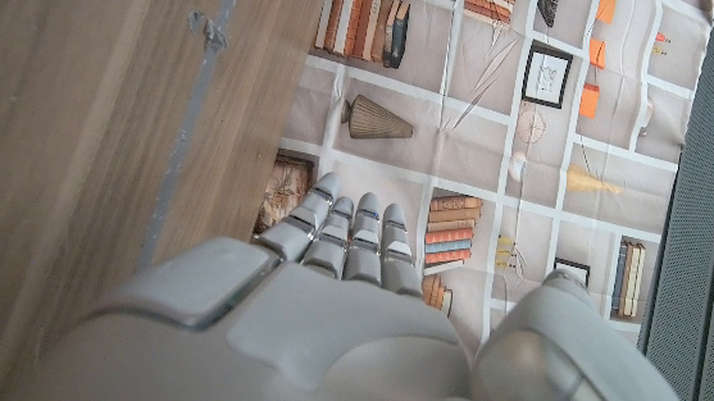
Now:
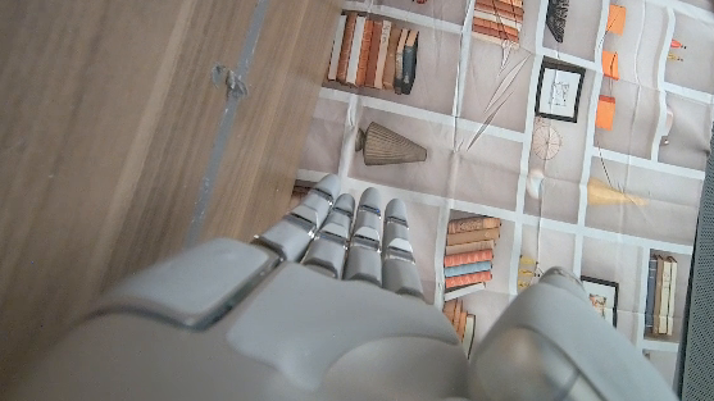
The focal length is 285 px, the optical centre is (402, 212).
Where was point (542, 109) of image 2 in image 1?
[529, 93]
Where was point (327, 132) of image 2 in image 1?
[313, 102]
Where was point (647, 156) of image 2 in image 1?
[626, 146]
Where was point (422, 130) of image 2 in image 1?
[409, 105]
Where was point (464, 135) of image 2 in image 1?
[451, 113]
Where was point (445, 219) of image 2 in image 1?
[428, 197]
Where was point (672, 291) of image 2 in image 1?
[639, 276]
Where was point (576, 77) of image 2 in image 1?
[563, 63]
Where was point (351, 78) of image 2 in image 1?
[339, 48]
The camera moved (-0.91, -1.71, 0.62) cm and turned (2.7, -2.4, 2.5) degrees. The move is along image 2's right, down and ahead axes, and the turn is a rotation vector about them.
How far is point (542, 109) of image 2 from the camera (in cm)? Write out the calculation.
In image 1: (529, 93)
Lens distortion: small, but non-square pixels can throw off triangulation
Depth ~ 58.5 cm
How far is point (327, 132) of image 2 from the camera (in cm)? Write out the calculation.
In image 1: (313, 102)
Lens distortion: small, but non-square pixels can throw off triangulation
Depth ~ 51.9 cm
